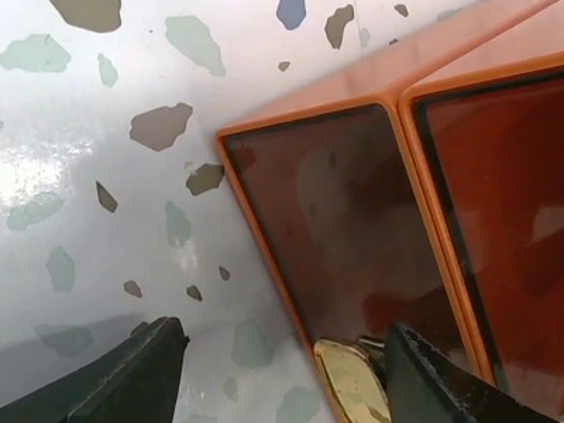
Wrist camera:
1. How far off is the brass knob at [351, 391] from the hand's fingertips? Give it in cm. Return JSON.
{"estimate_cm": 3.9}
